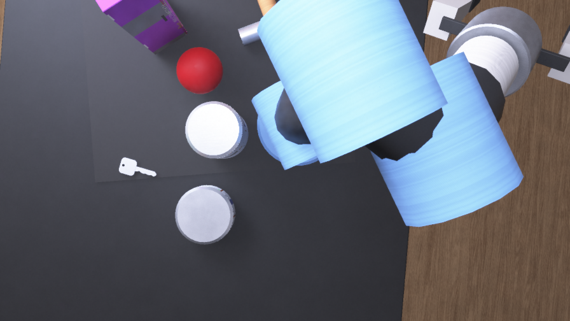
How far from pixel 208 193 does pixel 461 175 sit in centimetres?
43.5

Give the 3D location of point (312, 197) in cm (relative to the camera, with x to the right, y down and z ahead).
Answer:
(4.2, 5.7, 71.1)

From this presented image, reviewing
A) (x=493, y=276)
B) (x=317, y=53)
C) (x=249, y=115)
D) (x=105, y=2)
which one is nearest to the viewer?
(x=317, y=53)

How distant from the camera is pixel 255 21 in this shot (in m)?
0.71

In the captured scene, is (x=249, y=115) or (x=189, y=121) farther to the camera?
(x=249, y=115)

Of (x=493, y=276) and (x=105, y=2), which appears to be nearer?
(x=105, y=2)

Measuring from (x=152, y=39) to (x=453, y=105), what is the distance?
472mm

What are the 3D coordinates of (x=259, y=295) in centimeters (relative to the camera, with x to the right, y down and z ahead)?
(-3.9, 20.7, 71.1)

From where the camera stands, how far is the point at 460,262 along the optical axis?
63.66 inches

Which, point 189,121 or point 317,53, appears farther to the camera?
point 189,121

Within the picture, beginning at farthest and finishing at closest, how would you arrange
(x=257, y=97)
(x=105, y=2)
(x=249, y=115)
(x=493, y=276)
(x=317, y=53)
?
(x=493, y=276)
(x=249, y=115)
(x=257, y=97)
(x=105, y=2)
(x=317, y=53)

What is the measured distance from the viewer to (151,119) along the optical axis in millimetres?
709

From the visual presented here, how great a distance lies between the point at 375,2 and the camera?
0.27 metres

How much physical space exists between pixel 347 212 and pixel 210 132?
250mm

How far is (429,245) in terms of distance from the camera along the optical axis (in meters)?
1.62

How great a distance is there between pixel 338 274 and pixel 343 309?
54mm

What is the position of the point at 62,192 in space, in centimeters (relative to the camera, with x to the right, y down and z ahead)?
(-34.0, 4.8, 71.0)

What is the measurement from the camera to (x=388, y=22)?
273mm

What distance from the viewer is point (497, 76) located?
0.39m

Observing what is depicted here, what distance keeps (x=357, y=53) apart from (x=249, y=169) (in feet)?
1.50

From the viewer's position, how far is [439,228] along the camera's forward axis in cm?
161.6

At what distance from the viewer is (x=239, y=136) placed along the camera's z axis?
1.970 ft

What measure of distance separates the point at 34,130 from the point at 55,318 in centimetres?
28.9
